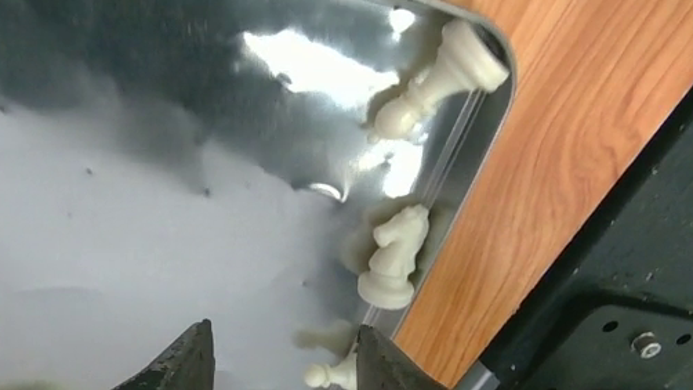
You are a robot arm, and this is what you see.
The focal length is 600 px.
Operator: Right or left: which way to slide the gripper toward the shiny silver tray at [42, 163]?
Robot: left
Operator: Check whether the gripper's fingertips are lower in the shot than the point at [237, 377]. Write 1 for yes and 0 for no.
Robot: 0
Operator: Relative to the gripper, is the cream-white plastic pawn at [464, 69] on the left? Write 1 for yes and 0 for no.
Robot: 0
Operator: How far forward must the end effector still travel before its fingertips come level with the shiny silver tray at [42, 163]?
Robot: 1.5 in
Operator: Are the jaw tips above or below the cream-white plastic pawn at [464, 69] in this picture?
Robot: below
